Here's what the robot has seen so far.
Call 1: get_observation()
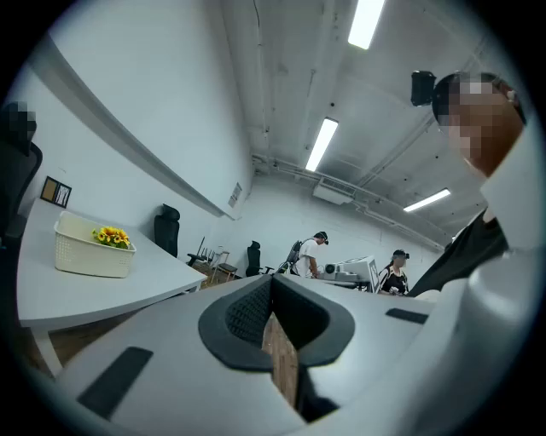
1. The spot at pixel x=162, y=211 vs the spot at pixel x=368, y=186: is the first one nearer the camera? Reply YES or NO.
YES.
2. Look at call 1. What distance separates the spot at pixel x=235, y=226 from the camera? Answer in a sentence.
The spot at pixel x=235, y=226 sits 328 cm from the camera.
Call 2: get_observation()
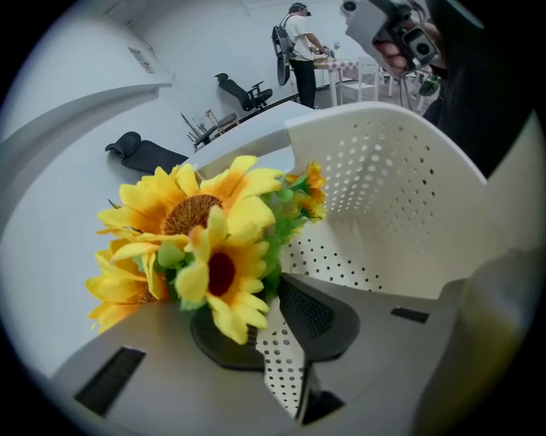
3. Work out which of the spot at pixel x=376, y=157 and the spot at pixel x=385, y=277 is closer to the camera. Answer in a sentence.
Comparing how far the spot at pixel x=376, y=157 and the spot at pixel x=385, y=277 are from the camera, the nearer is the spot at pixel x=376, y=157.
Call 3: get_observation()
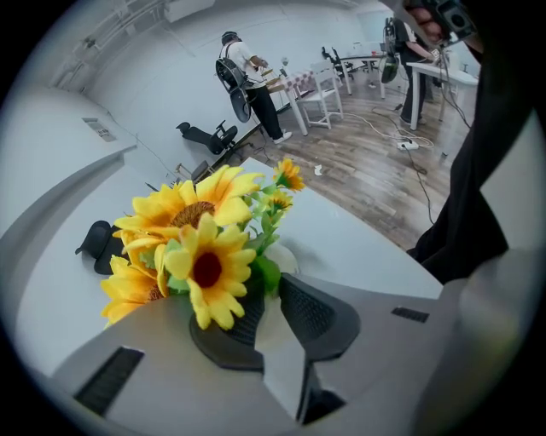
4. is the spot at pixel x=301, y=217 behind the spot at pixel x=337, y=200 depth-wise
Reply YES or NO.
NO.
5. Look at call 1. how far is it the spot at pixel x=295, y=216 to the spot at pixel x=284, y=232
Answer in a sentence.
The straight-line distance between the spot at pixel x=295, y=216 and the spot at pixel x=284, y=232 is 50 cm.
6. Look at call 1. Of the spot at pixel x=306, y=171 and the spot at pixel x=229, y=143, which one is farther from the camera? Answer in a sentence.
Comparing the spot at pixel x=306, y=171 and the spot at pixel x=229, y=143, the more distant object is the spot at pixel x=306, y=171.
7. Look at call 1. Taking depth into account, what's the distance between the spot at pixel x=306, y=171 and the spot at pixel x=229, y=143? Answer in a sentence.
The segment joining the spot at pixel x=306, y=171 and the spot at pixel x=229, y=143 has a length of 191 cm.
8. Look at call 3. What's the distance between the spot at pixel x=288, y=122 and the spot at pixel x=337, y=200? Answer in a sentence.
Measured in 3D, the distance from the spot at pixel x=288, y=122 to the spot at pixel x=337, y=200 is 195 cm.
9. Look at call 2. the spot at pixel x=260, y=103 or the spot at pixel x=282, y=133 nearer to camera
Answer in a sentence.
Between the spot at pixel x=260, y=103 and the spot at pixel x=282, y=133, the one more in the foreground is the spot at pixel x=282, y=133.
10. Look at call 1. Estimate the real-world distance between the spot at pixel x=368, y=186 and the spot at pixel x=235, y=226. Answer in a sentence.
The distance from the spot at pixel x=368, y=186 to the spot at pixel x=235, y=226 is 362 cm.
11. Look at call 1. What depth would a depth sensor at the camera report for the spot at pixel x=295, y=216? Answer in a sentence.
From where the picture was taken, the spot at pixel x=295, y=216 is about 335 cm away.
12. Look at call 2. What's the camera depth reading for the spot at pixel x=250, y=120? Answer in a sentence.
The depth of the spot at pixel x=250, y=120 is 45 cm.
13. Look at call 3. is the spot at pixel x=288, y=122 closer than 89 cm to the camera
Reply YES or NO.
NO.
